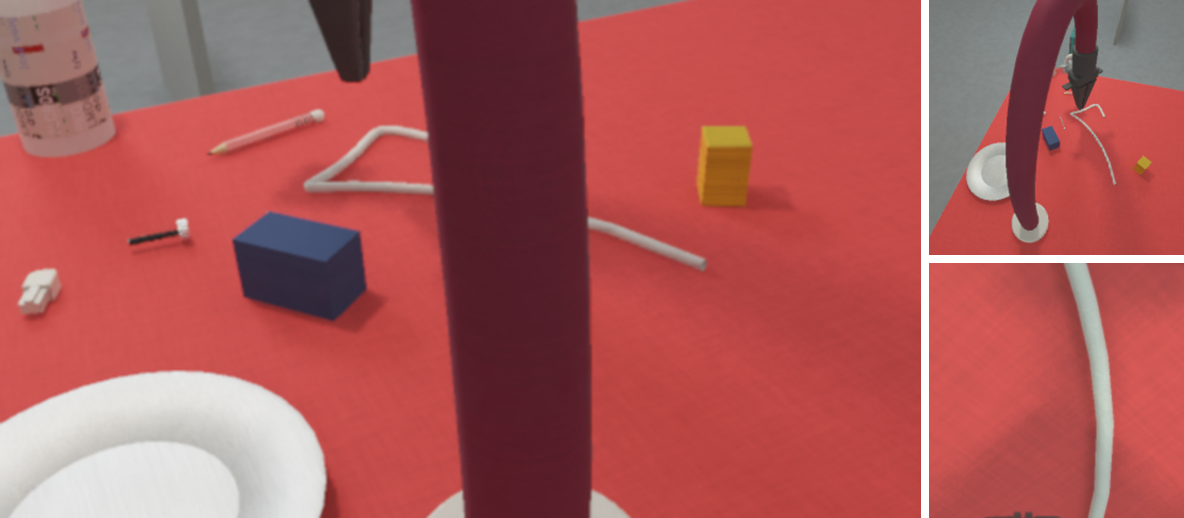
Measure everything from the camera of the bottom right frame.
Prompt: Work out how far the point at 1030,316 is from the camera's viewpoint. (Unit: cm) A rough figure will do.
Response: I'd say 17 cm.

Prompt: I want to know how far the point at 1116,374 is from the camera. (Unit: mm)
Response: I'd say 185 mm.

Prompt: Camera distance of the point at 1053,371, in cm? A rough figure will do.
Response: The camera is 19 cm from the point at 1053,371.

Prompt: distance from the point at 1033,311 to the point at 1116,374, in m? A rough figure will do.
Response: Just about 0.04 m.

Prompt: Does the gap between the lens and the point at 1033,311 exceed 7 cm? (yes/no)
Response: Yes.

